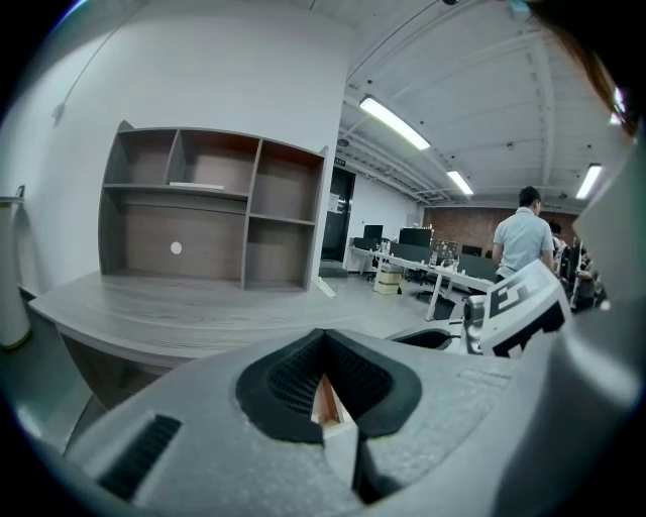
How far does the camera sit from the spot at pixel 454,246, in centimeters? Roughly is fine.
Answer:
186 centimeters
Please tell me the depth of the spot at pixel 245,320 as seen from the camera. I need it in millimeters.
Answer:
343 millimeters
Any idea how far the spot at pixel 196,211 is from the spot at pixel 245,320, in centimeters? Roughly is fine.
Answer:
48 centimeters
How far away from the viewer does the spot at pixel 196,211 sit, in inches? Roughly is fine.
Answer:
19 inches
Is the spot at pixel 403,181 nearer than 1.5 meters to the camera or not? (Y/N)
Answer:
N
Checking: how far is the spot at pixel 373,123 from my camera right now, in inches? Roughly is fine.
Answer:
77 inches
